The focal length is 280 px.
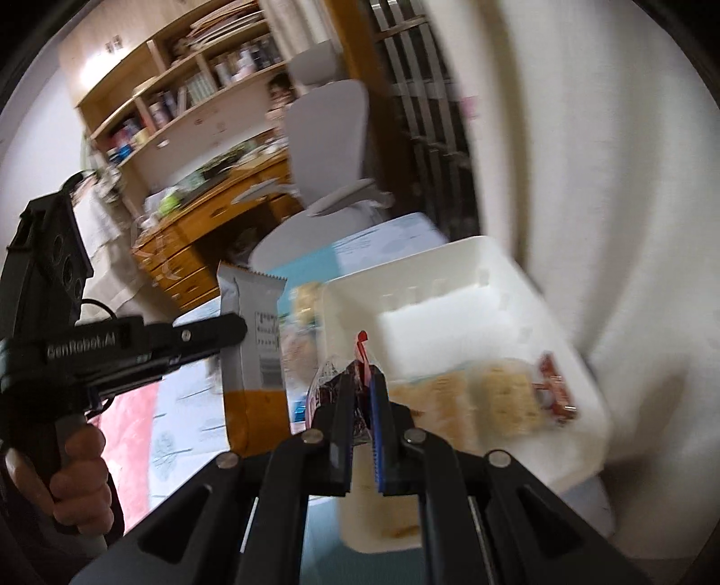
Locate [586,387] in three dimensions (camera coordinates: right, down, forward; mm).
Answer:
(207, 72, 183)

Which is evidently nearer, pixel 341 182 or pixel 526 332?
pixel 526 332

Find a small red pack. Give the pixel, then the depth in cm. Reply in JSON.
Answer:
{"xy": [555, 386], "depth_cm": 22.5}

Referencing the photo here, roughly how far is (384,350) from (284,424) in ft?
0.780

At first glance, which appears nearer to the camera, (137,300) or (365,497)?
(365,497)

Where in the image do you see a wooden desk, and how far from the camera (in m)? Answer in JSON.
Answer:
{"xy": [202, 234], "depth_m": 1.207}

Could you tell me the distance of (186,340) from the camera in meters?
0.121

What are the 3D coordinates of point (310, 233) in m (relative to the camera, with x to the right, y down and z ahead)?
(-0.195, -0.296, 1.028)

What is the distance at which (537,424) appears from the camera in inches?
8.85

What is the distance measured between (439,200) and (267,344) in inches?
34.38

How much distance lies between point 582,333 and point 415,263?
0.229 meters

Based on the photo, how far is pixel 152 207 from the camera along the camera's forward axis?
47.88 inches

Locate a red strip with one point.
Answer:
[360, 351]

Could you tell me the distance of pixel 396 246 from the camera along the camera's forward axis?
1.695 feet

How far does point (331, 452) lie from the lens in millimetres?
74

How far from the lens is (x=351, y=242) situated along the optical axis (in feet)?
1.870

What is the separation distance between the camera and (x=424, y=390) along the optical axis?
289 mm

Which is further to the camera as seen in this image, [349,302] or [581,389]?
[349,302]

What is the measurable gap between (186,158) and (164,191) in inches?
10.38

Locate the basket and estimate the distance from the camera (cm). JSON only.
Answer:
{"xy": [450, 251], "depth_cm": 35.3}

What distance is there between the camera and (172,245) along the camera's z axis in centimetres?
117.8
